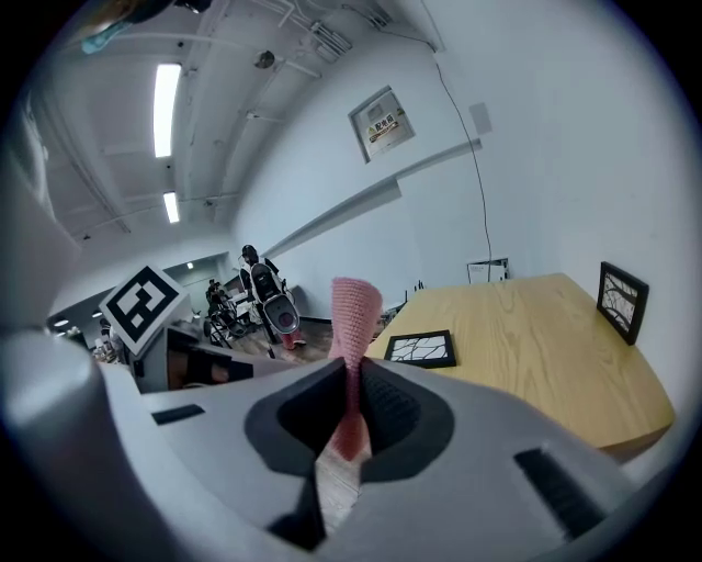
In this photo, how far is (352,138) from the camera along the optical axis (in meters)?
1.228

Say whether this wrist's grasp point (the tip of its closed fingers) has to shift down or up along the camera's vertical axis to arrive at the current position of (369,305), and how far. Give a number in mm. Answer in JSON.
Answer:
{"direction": "up", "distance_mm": 34}

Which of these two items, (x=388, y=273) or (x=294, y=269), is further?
(x=294, y=269)

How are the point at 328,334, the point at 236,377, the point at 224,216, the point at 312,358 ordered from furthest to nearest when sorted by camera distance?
the point at 224,216
the point at 328,334
the point at 312,358
the point at 236,377

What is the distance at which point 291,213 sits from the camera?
2.080m

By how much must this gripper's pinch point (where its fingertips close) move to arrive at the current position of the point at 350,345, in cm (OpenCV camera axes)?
(0.6, -0.9, -0.5)

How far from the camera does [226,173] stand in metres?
2.268

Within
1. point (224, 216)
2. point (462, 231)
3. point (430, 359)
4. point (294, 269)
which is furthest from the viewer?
point (224, 216)

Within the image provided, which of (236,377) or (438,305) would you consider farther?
(438,305)

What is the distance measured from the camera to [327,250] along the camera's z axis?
2007mm

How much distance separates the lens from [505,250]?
2.739 ft

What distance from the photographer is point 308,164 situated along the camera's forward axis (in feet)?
5.357

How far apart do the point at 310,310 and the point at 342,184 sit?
1940 mm

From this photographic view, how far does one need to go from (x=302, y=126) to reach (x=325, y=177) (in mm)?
815

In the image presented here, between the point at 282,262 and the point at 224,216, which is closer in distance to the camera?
the point at 282,262

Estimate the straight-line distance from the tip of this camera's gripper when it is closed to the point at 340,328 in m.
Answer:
0.019

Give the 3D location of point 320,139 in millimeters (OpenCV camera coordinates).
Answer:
(-328, -1447, 1432)

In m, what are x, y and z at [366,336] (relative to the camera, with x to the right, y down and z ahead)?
(0.010, 0.039, 0.104)

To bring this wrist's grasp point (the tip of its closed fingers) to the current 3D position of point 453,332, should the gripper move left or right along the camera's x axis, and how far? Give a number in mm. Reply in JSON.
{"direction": "right", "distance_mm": 254}

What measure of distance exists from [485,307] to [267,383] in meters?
0.526

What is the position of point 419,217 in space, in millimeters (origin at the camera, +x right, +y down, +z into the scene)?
(508, -448, 1155)

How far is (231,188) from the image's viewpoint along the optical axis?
9.362 ft

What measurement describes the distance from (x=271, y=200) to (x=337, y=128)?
5.045 feet

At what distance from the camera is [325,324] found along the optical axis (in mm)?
2524

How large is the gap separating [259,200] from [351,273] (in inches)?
86.80

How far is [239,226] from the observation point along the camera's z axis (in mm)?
3583

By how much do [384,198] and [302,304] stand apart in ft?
7.143
